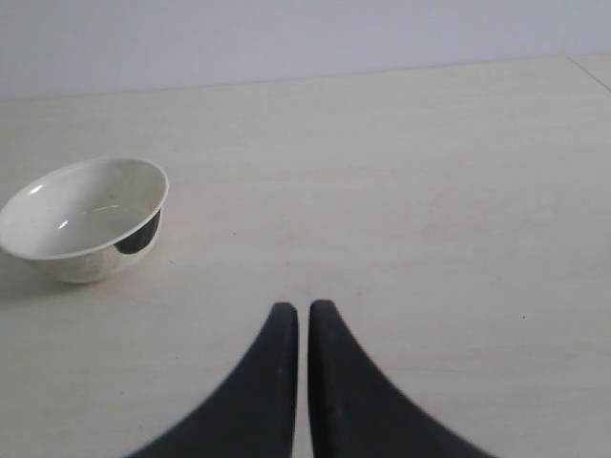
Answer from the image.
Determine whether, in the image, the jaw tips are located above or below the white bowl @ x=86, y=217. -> below
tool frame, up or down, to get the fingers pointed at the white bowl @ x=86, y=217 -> down
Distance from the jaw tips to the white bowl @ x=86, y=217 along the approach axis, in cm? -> 28.6cm
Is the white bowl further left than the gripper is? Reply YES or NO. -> YES
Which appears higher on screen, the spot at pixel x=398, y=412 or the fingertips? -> the fingertips
